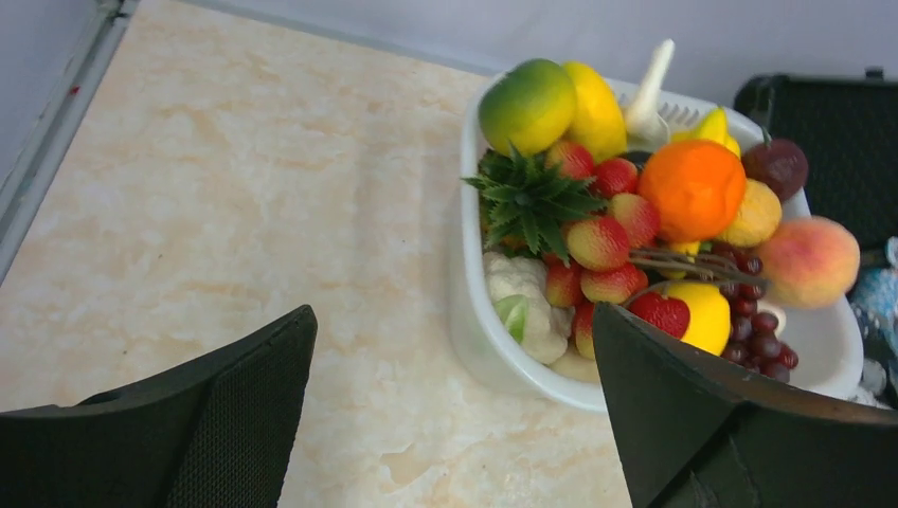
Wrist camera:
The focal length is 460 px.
left/right shift for the white tub at (x=821, y=333)	Right 313 mm.
TCP advance needed to reach the white tub at (x=821, y=333)	118 mm.
